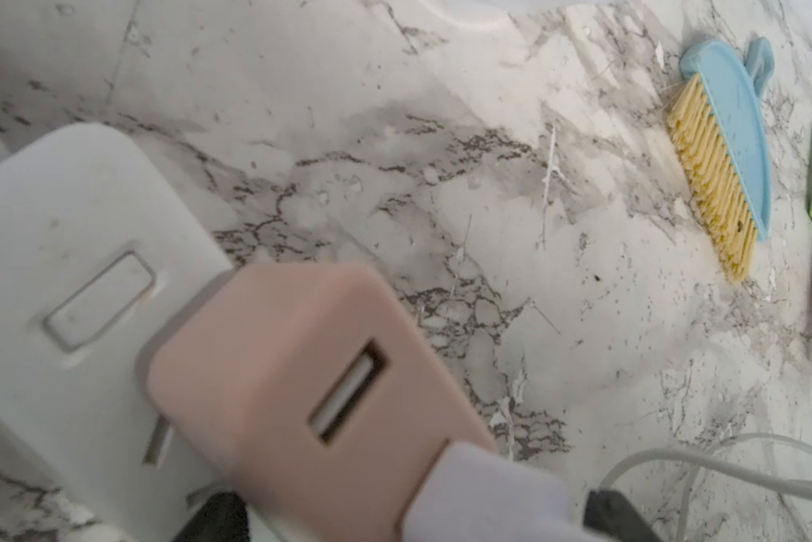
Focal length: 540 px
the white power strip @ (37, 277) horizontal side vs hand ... left
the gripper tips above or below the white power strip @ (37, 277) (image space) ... below
